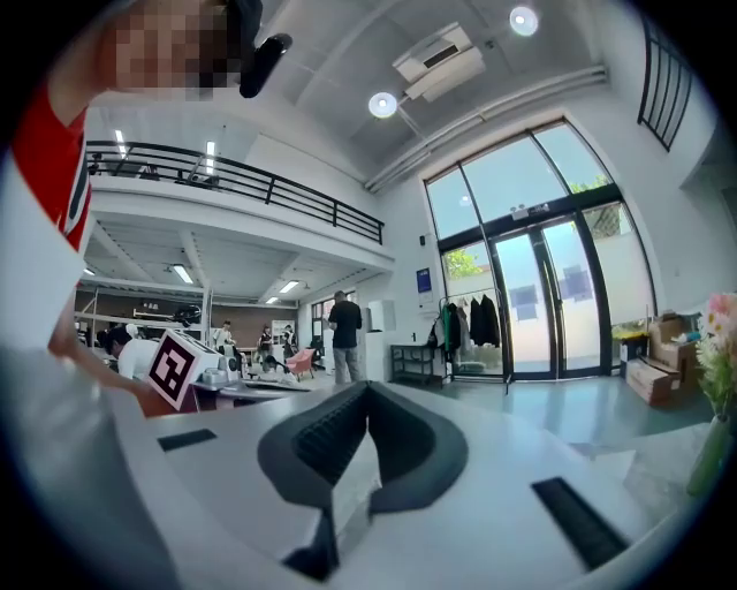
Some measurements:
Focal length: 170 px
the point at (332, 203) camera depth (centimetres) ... 331
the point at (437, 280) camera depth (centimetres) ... 301
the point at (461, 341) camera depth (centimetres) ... 242
